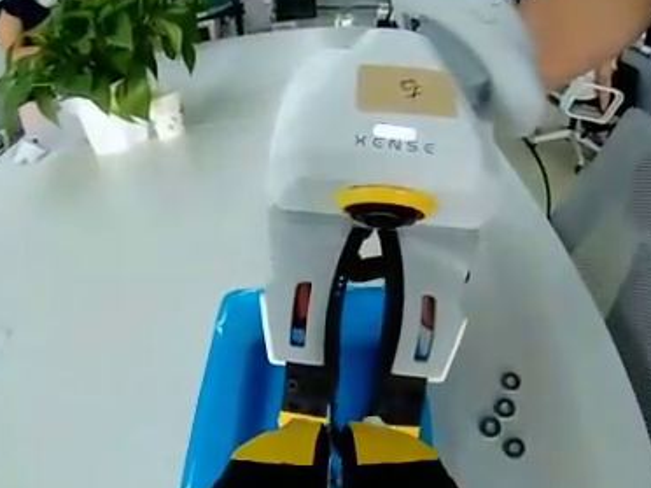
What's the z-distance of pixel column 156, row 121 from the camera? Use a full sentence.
The distance from the camera to pixel column 156, row 121 is 554 mm.
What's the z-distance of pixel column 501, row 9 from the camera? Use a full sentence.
The distance from the camera to pixel column 501, row 9 is 80 mm.
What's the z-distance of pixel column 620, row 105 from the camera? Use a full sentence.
The distance from the camera to pixel column 620, row 105 is 1413 mm.
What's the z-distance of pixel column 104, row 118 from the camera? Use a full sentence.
The distance from the camera to pixel column 104, row 118 is 516 mm.
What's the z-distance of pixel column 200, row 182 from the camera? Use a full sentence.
The distance from the camera to pixel column 200, row 182 is 446 mm.
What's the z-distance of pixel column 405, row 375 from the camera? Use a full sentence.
The distance from the camera to pixel column 405, row 375 is 138 mm.
